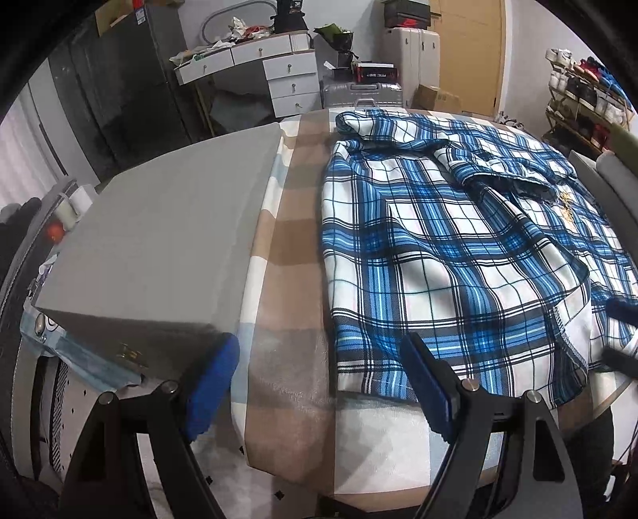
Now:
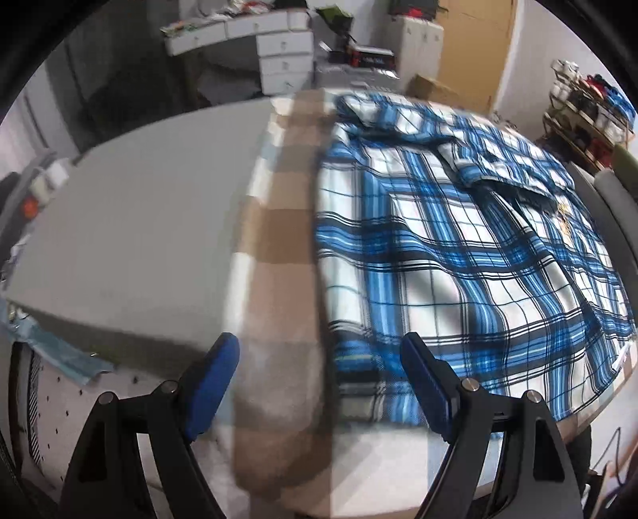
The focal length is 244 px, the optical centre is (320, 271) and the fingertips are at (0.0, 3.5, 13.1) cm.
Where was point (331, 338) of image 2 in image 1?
[332, 323]
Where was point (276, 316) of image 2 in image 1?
[287, 308]
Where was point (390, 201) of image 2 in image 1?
[385, 204]
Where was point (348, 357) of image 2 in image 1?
[346, 338]
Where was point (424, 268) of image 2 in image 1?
[416, 258]
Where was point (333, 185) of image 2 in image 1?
[335, 195]
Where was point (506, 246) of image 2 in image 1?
[502, 235]
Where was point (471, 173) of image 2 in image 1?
[464, 171]
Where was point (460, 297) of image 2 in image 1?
[453, 282]
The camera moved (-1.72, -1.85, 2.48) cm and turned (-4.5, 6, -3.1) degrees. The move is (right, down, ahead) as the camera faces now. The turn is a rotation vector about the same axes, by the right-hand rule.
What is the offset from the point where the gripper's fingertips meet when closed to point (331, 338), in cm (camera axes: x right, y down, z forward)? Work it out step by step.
In image 1: (332, 323)
Lens distortion: small
Without the rotation = (332, 323) rotated by (4.5, -6, 3.1) degrees = (304, 303)
Parallax in y = 303 - 338 = -35 px
Pixels from centre = 303 - 271 = 32 px
Depth = (focal length × move down - pixels from centre × move ahead) / parallax = (244 × (-1.85) - 32 × 2.48) / (-35) = (-451.4 - 79.36) / (-35) = -530.76 / (-35) = 15.2 cm
Right of the camera = (x - centre x) × depth / focal length = (331 - 320) × 15.2 / 244 = 0.7 cm
Down from the camera = (y - centre y) × depth / focal length = (338 - 271) × 15.2 / 244 = 4.2 cm
Offset = (right, down, depth) - fingertips = (0.7, 4.2, 15.2) - (0.0, 3.5, 13.1) = (0.7, 0.7, 2.1) cm
Would closing now pinch that exact spot? no
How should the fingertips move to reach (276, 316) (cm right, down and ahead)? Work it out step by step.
In image 1: (287, 308)
Lens distortion: small
Without the rotation = (287, 308) rotated by (4.5, -6, 3.1) degrees = (259, 287)
Parallax in y = 287 - 316 = -29 px
Pixels from centre = 287 - 271 = 16 px
Depth = (focal length × move down - pixels from centre × move ahead) / parallax = (244 × (-1.85) - 16 × 2.48) / (-29) = (-451.4 - 39.68) / (-29) = -491.08 / (-29) = 16.9 cm
Right of the camera = (x - centre x) × depth / focal length = (276 - 320) × 16.9 / 244 = -3.0 cm
Down from the camera = (y - centre y) × depth / focal length = (316 - 271) × 16.9 / 244 = 3.1 cm
Offset = (right, down, depth) - fingertips = (-3.0, 3.1, 16.9) - (0.0, 3.5, 13.1) = (-3.0, -0.4, 3.8) cm
Would closing now pinch that exact spot? no
